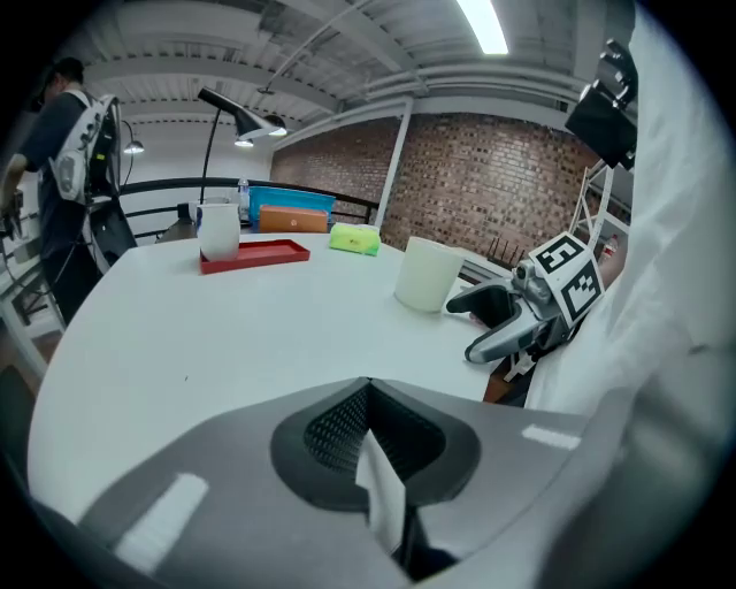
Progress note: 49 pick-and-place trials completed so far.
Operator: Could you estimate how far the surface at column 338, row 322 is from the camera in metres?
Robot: Roughly 0.20 meters.
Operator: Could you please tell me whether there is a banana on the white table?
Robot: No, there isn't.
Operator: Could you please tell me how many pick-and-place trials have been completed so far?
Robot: So far, 49 pick-and-place trials have been completed.
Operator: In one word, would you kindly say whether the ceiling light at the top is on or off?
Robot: On
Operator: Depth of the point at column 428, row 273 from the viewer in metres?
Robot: That's 0.23 meters.
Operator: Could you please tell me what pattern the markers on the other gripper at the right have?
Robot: Black and white blocky squares
